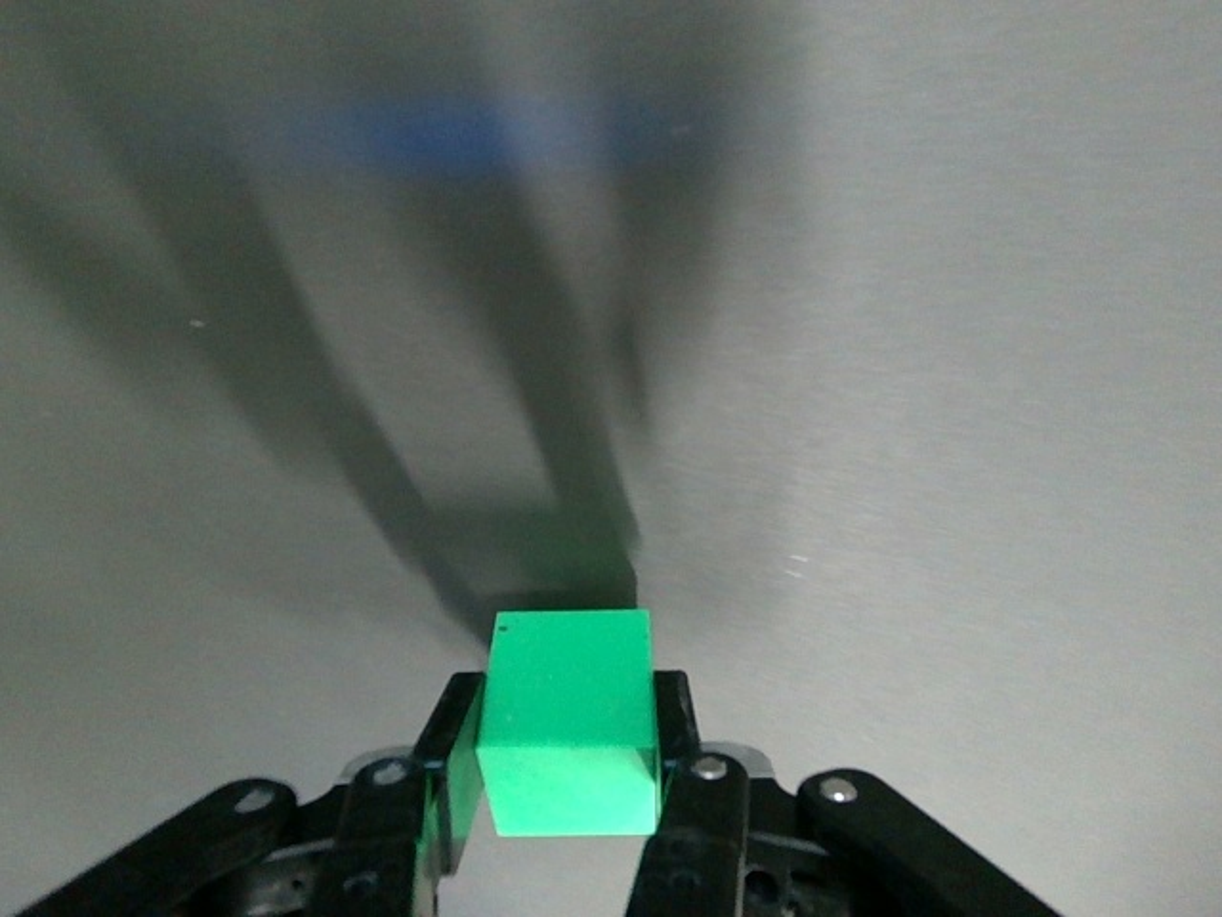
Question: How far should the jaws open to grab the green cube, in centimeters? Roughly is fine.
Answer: 3cm

